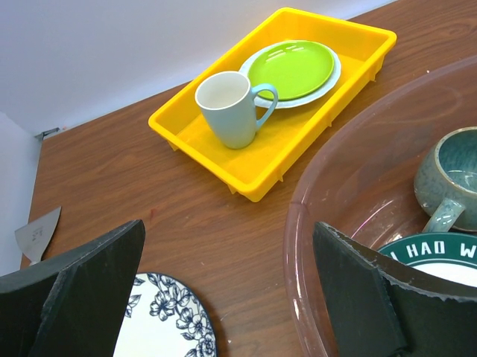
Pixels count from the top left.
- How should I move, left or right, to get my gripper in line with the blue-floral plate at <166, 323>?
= left
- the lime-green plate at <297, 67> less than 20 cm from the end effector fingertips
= No.
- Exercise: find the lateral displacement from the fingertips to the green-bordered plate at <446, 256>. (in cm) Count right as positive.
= 20.7
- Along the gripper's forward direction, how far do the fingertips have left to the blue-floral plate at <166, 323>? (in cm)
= 2.6
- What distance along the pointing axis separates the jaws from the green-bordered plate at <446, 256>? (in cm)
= 5.0
